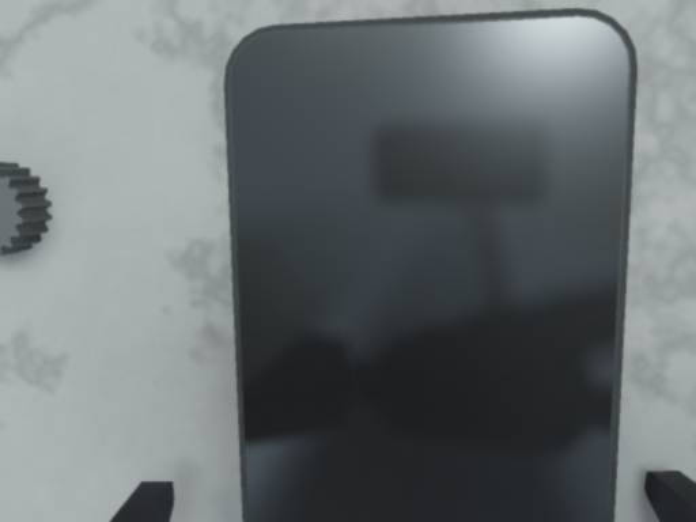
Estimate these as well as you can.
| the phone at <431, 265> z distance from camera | 121 mm |
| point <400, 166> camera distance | 119 mm |
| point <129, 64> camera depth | 134 mm |
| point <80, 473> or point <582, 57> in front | point <582, 57> |
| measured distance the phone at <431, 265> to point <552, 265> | 23 mm |
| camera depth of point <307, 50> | 119 mm |
